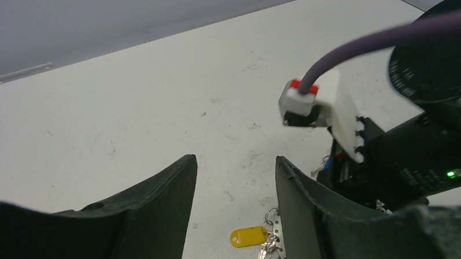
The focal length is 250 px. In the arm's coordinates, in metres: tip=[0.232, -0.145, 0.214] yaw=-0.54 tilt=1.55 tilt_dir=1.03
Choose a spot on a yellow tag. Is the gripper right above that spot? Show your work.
Yellow tag: pixel (249, 236)
Where the gripper would land: (242, 248)
Offset right in the image ≈ 0.009 m
Offset up in the image ≈ 0.014 m
Image right, in the arm's axes = (cos(yaw), sin(yaw)) = (cos(-0.54), sin(-0.54)) = (0.858, -0.514)
Image up, in the arm's axes = (-sin(yaw), cos(yaw)) = (0.514, 0.858)
Move = offset right · image right + offset up · image up = 0.009 · (0.858, -0.514) + 0.014 · (0.514, 0.858) = (0.015, 0.007) m
Target = tip + move = (0.232, -0.145) + (0.015, 0.007) = (0.247, -0.138) m
Distance to move = √(0.015² + 0.007²) = 0.017 m
Lined up (within 0.02 m)? 0.017 < 0.02, so yes
